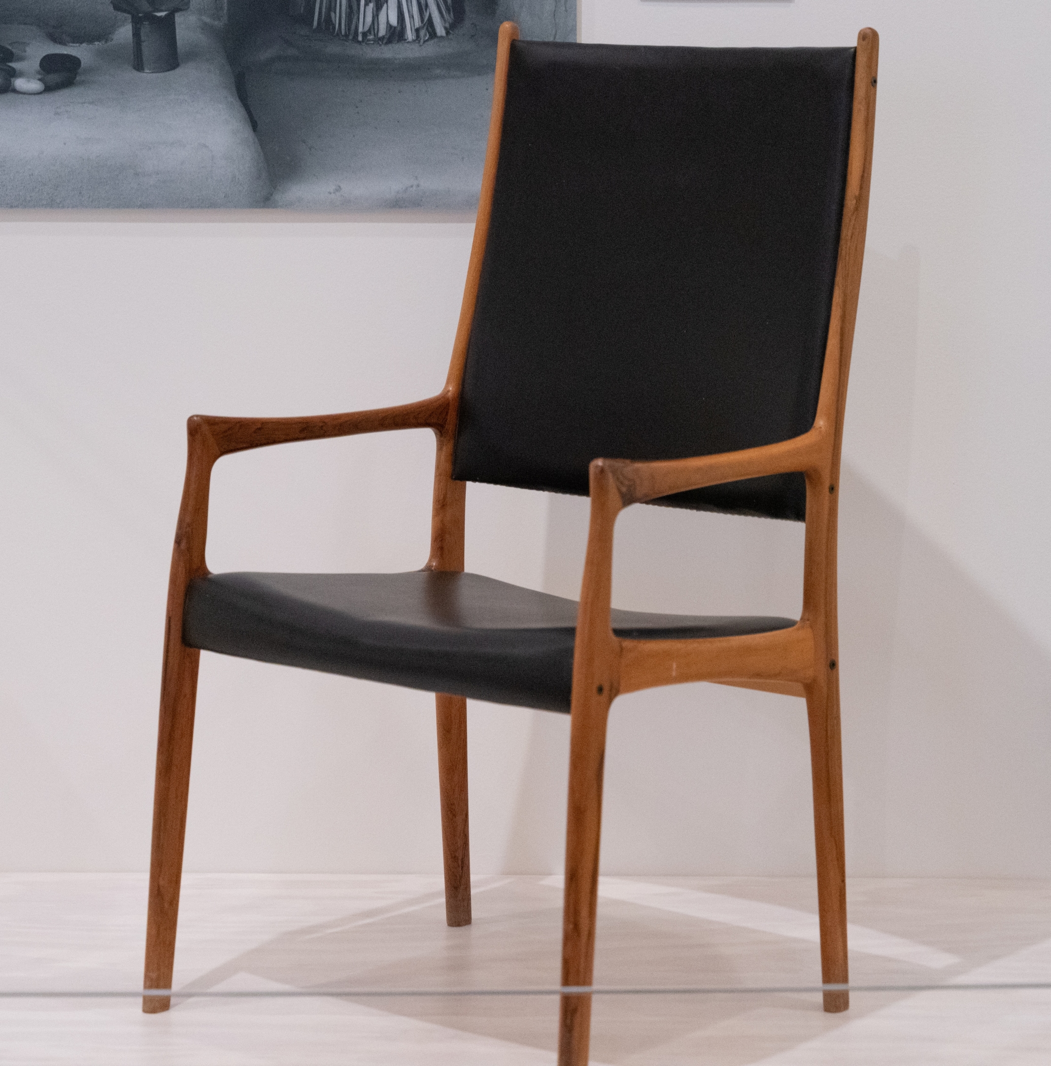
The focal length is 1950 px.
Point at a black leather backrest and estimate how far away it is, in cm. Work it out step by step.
Position in the image: (658, 262)
Opposite edges: (578, 493), (731, 48)
Apparent span = √((731 − 578)² + (493 − 48)²) = 471 px
Actual span ≈ 51.7 cm
Distance from the camera = focal length × actual span / apparent span = 1950 × 51.7 / 471 = 214.0 cm
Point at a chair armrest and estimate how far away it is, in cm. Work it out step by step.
Position in the image: (266, 435)
Opposite edges: (180, 509), (447, 392)
Apparent span = √((447 − 180)² + (509 − 392)²) = 292 px
Actual span ≈ 30.0 cm
Distance from the camera = focal length × actual span / apparent span = 1950 × 30.0 / 292 = 200.3 cm
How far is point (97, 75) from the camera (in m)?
2.351
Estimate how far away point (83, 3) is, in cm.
234.4
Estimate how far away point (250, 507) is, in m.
2.430
